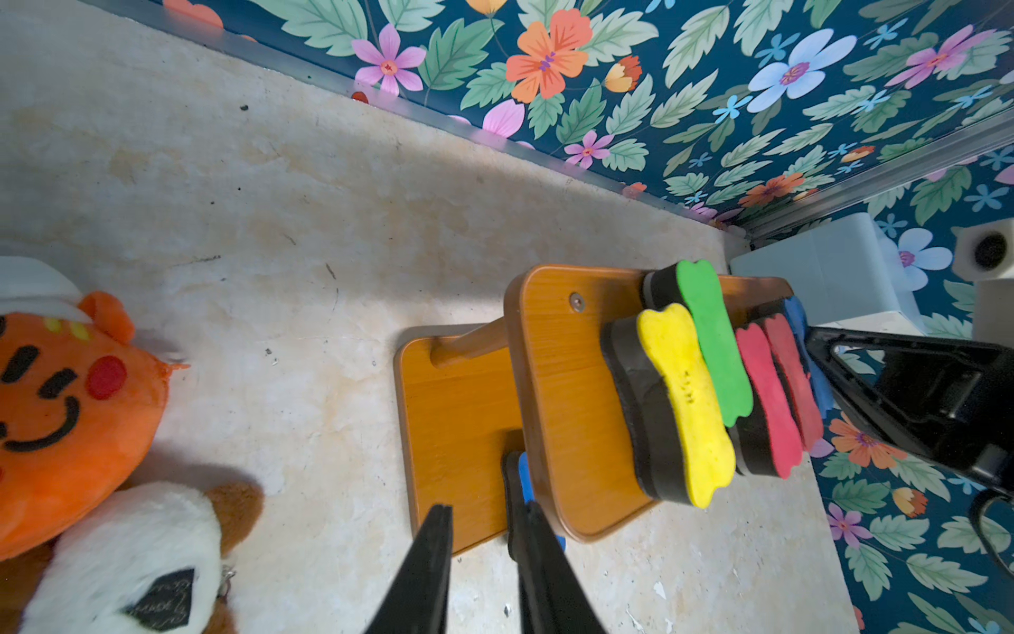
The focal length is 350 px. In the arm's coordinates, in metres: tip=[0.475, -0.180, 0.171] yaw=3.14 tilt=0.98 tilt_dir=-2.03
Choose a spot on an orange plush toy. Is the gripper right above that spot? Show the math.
Orange plush toy: at (82, 388)
Where the gripper would land: (355, 490)
Offset right in the picture ~ -0.115 m
Offset up in the picture ~ 0.038 m
Picture right, in the arm's axes = (cos(yaw), sin(yaw)) = (cos(3.14), sin(3.14)) = (-1.000, 0.002)
Picture up, in the arm's axes = (-sin(yaw), cos(yaw)) = (-0.002, -1.000)
Move = offset right * picture right + offset up * picture up = -0.115 * (-1.000, 0.002) + 0.038 * (-0.002, -1.000) = (0.115, -0.038) m
Goal = tip + move = (0.475, -0.180) + (0.115, -0.038) = (0.590, -0.218) m
Length of the move = sqrt(0.115**2 + (-0.038)**2) = 0.121 m
Lined up (within 0.02 m)? 0.121 >= 0.02, so no
